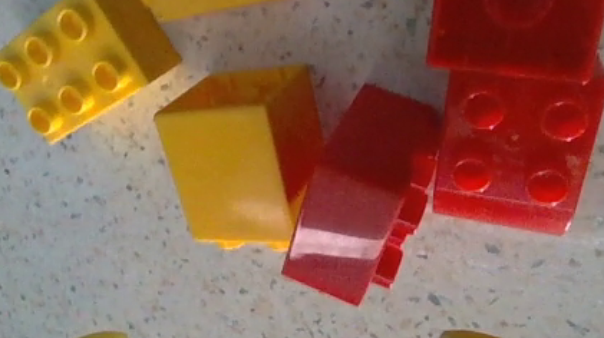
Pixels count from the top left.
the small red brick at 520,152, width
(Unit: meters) ~0.031 m
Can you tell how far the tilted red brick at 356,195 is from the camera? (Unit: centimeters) ~11.2 cm
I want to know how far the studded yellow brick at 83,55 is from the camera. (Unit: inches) ~6.2 in
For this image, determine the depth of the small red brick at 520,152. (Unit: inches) ~4.8 in
